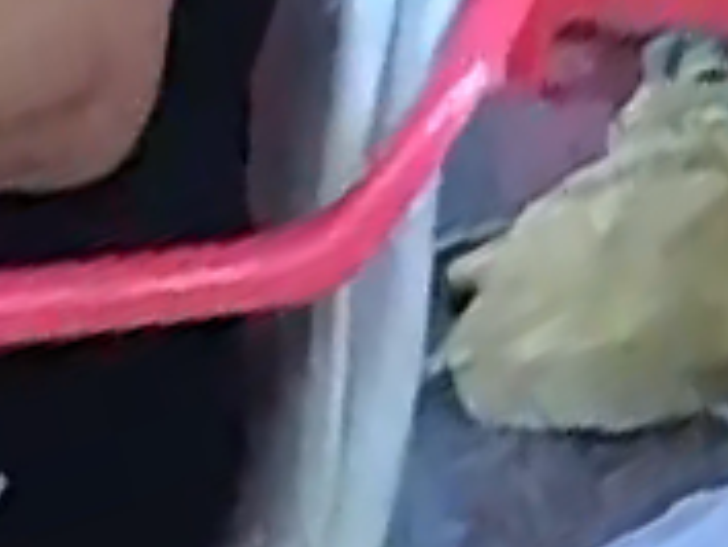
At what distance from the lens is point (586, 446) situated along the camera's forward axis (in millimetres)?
1809

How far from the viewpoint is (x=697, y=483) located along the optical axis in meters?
1.741

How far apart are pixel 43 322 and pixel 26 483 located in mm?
69

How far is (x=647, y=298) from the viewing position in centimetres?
167.2

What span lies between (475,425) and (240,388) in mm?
904

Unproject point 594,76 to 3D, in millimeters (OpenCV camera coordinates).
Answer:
(232, -199, 2357)

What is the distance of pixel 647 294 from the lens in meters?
1.674

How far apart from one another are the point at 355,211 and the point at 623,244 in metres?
0.879

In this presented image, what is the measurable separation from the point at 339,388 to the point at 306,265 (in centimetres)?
6.4

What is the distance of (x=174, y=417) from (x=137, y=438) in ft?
0.047

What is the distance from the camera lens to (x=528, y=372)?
1.736 m

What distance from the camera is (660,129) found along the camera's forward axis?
165.9 cm

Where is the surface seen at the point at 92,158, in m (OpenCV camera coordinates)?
(-0.088, -0.037, 0.766)

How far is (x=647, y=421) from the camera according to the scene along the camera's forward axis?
1.839 m

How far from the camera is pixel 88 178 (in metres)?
0.773

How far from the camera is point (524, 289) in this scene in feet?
5.160

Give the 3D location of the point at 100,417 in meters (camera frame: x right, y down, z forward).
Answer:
(-0.088, 0.048, 0.800)
